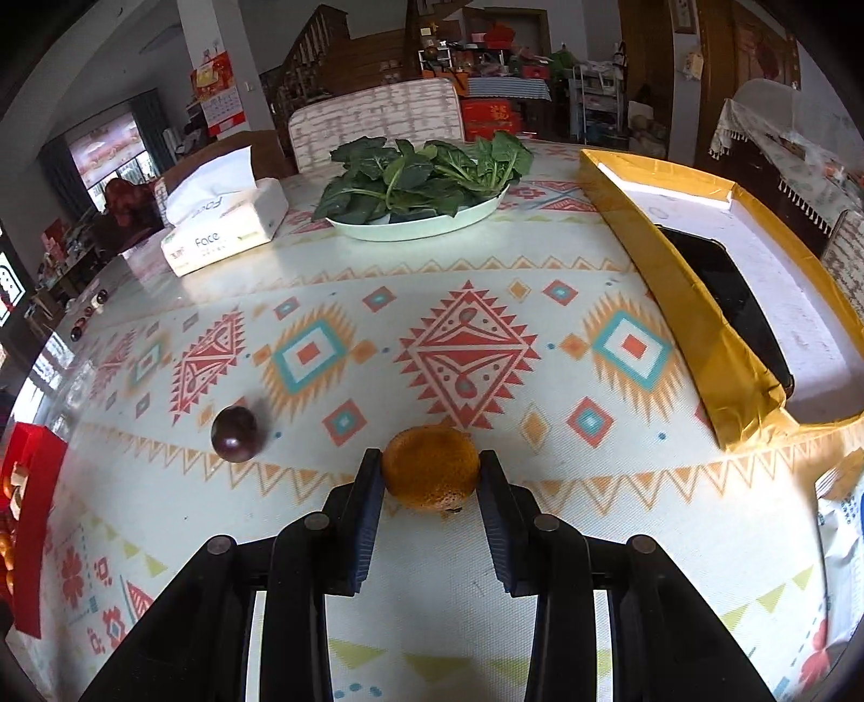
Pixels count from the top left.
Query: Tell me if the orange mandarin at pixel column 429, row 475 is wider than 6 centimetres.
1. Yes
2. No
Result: 2
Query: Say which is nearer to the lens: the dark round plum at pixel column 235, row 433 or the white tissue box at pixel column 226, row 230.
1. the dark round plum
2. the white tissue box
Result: 1
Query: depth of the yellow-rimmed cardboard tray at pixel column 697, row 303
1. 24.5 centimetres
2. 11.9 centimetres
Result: 2
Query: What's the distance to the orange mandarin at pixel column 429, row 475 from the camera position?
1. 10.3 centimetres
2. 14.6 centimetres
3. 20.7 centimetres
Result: 1
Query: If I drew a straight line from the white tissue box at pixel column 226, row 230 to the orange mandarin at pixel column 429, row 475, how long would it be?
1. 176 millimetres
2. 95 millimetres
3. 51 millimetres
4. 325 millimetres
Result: 4
